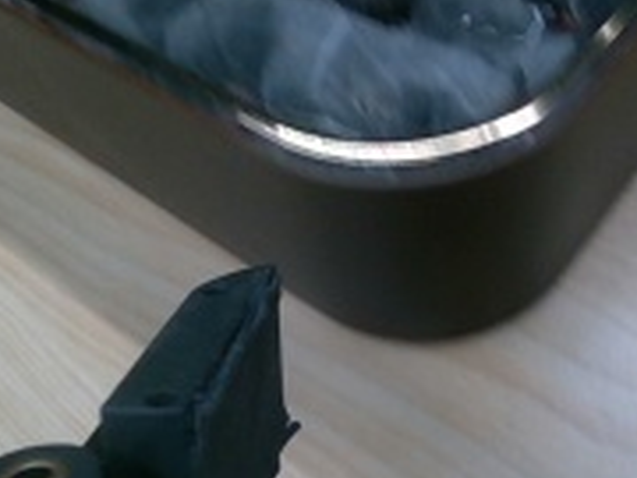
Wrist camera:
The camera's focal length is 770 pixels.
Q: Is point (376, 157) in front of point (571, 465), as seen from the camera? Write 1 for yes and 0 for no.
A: 1
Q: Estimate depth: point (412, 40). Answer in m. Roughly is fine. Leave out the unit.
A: 0.17
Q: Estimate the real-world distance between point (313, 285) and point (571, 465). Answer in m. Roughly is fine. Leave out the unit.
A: 0.07
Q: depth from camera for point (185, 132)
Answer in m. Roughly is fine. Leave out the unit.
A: 0.16
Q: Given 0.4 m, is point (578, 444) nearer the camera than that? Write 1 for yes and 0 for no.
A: 1
